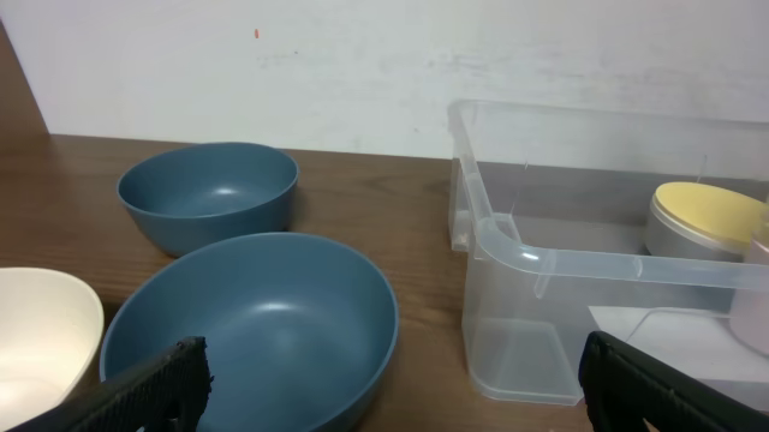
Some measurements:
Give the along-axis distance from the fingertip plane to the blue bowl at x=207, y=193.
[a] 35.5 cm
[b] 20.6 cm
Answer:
[a]
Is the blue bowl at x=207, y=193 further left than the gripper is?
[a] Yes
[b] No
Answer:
[a]
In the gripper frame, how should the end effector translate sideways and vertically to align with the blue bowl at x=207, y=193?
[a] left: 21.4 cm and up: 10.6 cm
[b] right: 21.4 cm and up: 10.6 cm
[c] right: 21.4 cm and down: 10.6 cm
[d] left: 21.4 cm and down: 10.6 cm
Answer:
[d]
